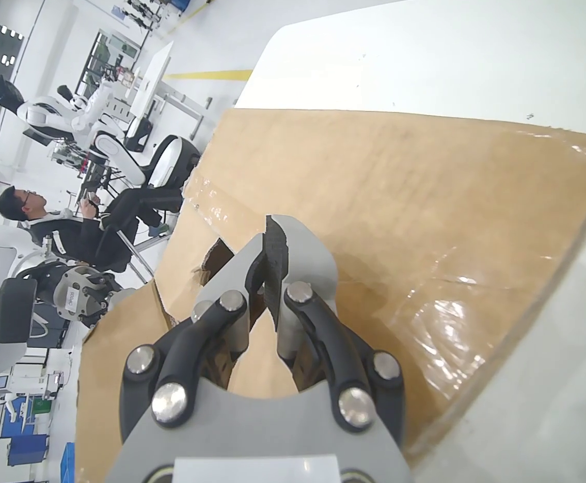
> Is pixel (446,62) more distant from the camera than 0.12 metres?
yes
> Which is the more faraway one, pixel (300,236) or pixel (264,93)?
Probably pixel (264,93).
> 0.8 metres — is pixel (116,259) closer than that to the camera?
no
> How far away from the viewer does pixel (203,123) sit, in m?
The depth is 2.44 metres.
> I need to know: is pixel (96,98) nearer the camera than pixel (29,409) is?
yes
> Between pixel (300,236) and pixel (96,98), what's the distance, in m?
My estimate is 2.15 metres.
